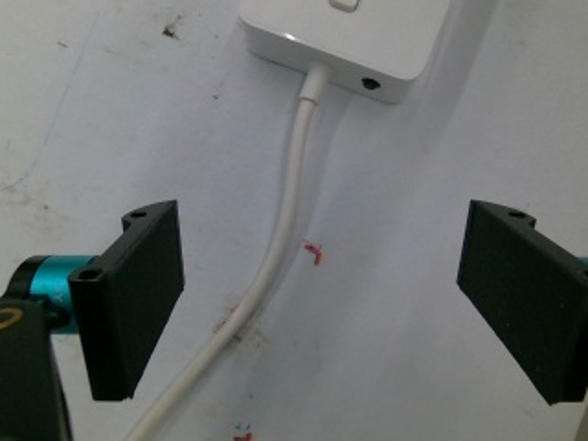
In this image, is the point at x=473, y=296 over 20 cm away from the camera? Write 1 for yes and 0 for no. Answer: 0
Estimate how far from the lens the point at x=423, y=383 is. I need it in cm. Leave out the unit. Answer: 18.9
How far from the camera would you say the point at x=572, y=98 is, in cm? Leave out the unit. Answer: 19.6
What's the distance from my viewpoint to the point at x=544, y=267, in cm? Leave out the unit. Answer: 7.8
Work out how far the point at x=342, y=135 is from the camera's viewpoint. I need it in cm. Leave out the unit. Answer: 19.8
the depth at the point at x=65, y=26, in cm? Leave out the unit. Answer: 20.8
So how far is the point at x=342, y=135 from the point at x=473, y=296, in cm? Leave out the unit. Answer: 11.4
